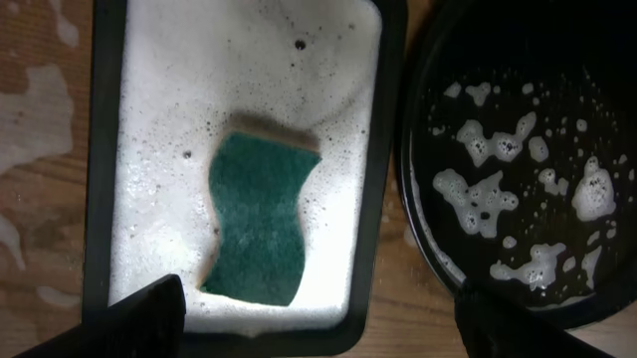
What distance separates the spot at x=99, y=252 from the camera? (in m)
~0.211 m
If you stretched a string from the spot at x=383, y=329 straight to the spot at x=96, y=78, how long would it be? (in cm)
~29.4 cm
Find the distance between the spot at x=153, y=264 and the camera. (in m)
~0.224 m
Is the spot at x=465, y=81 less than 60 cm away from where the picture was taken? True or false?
true
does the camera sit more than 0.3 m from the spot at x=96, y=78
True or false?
false
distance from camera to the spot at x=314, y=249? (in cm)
~24.8 cm
